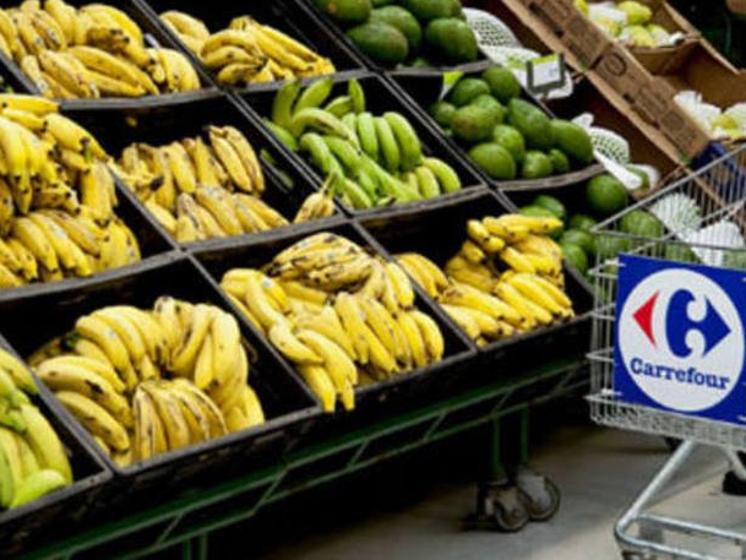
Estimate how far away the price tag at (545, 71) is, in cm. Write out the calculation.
Edges: (526, 74), (566, 74)
Physical span ≈ 14.2 cm
Span in pixels = 566 - 526 = 40 px
Focal length ≈ 1680 px
Depth = focal length × physical span / span in pixels = 1680 × 14.2 / 40 = 596.4 cm
